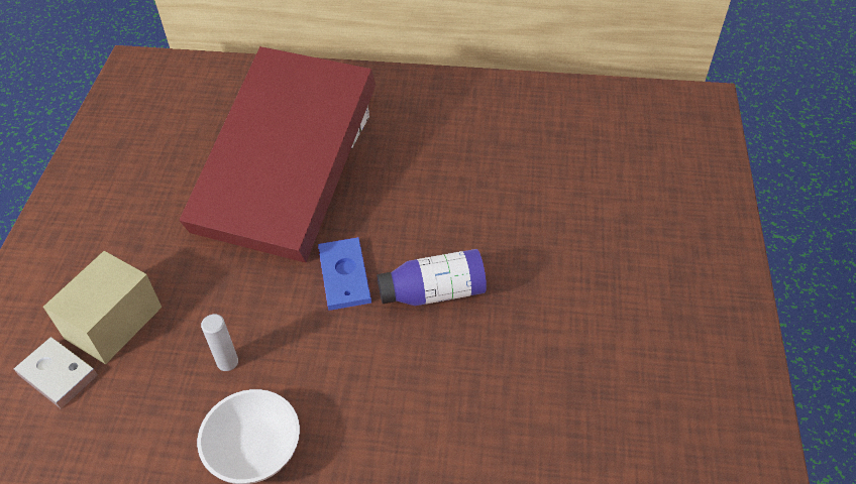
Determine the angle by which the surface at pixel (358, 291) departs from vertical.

90°

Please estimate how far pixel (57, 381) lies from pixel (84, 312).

7.0 centimetres

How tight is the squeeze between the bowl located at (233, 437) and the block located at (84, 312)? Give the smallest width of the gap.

13.3 centimetres

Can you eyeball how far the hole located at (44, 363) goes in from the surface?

0.4 centimetres

